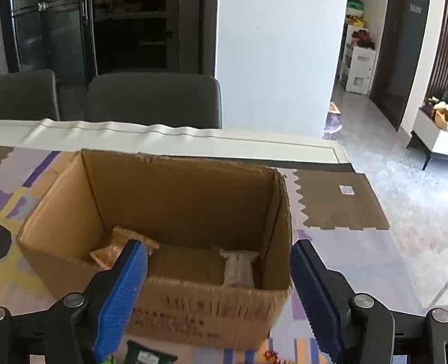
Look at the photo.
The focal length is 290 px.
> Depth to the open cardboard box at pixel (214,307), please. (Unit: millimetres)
196 mm
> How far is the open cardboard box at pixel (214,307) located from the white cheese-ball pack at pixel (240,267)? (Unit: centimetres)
13.1 cm
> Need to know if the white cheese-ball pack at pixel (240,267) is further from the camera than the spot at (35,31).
nope
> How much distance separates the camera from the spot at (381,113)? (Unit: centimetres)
273.8 cm
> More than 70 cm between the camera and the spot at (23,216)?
nope
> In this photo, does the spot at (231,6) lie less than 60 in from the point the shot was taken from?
yep
